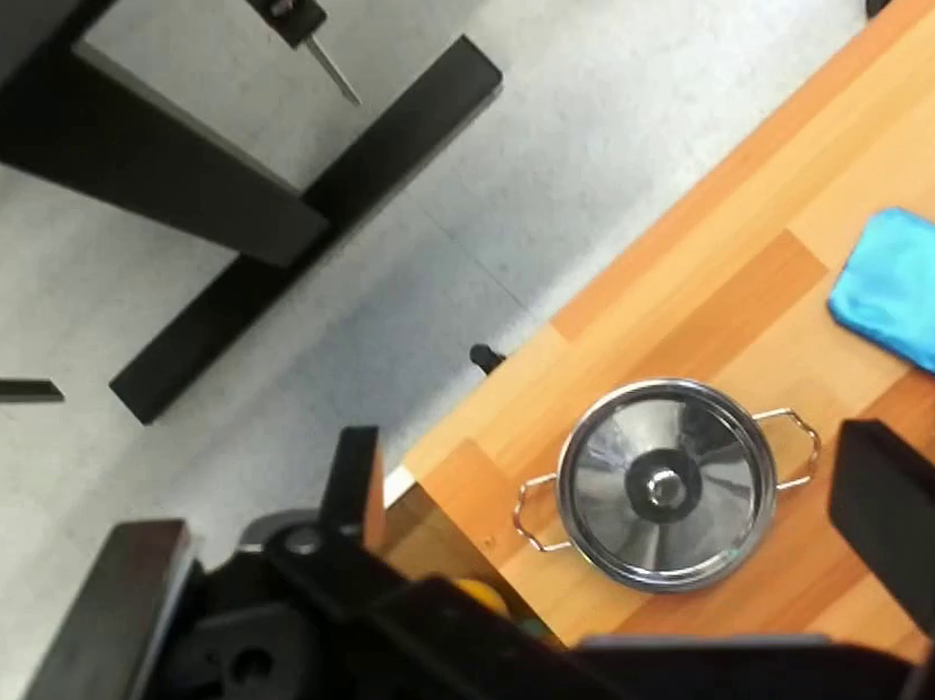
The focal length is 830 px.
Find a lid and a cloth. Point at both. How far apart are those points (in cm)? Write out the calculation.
Lid: at (666, 463), depth ~ 40.4 cm
Cloth: at (909, 290), depth ~ 40.7 cm
Difference across the image ~ 14.6 cm
Depth difference = 40.7 - 40.4 = 0.3 cm
Distance = sqrt(difference across the image**2 + depth difference**2) = sqrt(14.6**2 + 0.3**2) = 14.6 cm
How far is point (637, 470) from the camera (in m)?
0.407
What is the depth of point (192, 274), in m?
1.032
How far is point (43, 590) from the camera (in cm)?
104.7
